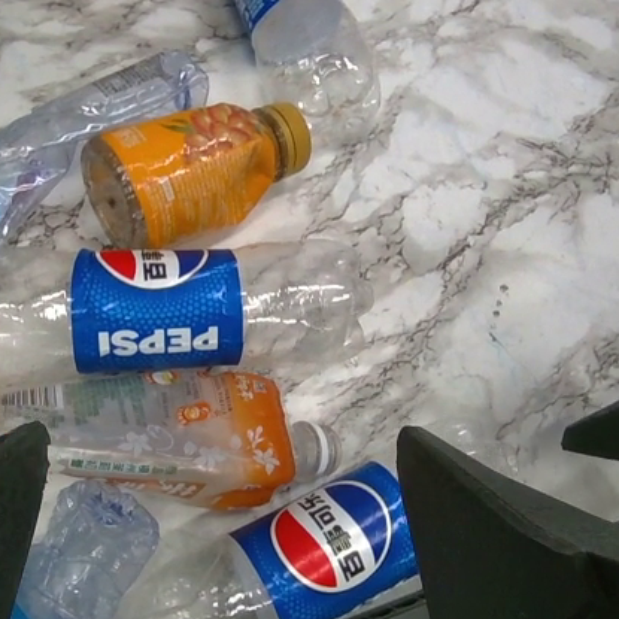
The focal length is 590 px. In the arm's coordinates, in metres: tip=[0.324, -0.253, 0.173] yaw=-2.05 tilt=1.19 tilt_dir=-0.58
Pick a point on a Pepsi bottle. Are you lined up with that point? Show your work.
Pepsi bottle: pixel (208, 615)
Where the gripper would land, going straight down: (175, 479)
Offset right in the picture ≈ 0.017 m
Offset up in the picture ≈ -0.053 m
Picture right, in the arm's axes = (cos(yaw), sin(yaw)) = (cos(-2.05), sin(-2.05)) = (-0.461, -0.887)
Picture up, in the arm's axes = (-sin(yaw), cos(yaw)) = (0.887, -0.461)
Move = offset right × picture right + offset up × picture up = 0.017 × (-0.461, -0.887) + (-0.053) × (0.887, -0.461) = (-0.055, 0.009) m
Goal = tip + move = (0.324, -0.253) + (-0.055, 0.009) = (0.269, -0.244) m
Length of the move = √((-0.055)² + 0.009²) = 0.056 m
Lined up (within 0.02 m)? 0.056 ≥ 0.02, so no
